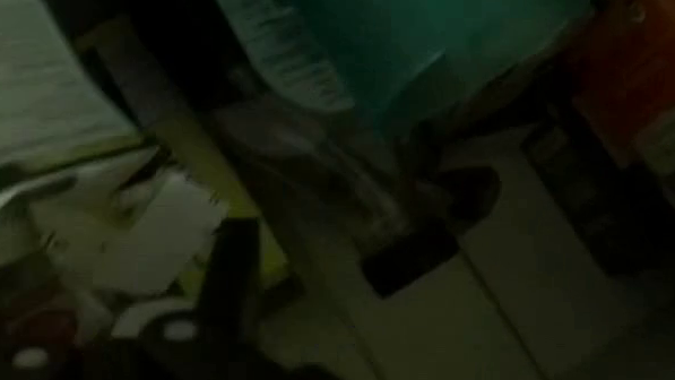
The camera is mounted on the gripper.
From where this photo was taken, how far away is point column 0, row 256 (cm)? Roughly 23.0 cm.
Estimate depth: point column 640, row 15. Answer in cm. About 33.6 cm.
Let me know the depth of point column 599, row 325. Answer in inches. It's 19.3 in away.
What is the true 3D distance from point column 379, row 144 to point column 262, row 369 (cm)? roughly 27.1 cm
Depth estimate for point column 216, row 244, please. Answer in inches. Roughly 5.7 in from the viewpoint.
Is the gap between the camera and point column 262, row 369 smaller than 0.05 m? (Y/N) N
